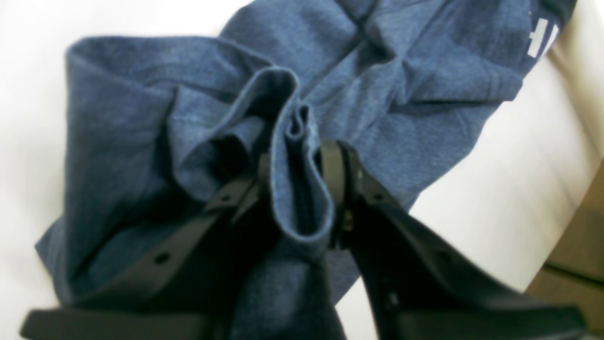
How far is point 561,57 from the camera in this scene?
19.6 centimetres

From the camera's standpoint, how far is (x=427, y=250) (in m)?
0.062

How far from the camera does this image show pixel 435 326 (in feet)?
0.133

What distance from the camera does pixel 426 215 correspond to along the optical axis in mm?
185

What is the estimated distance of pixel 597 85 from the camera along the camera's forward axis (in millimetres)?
201
